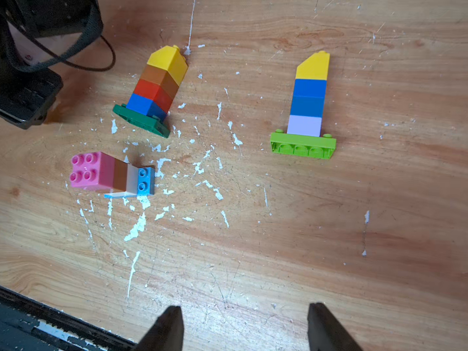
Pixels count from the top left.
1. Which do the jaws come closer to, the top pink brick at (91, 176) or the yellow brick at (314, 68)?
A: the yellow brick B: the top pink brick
B
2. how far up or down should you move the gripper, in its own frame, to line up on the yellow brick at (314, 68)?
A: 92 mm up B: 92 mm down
A
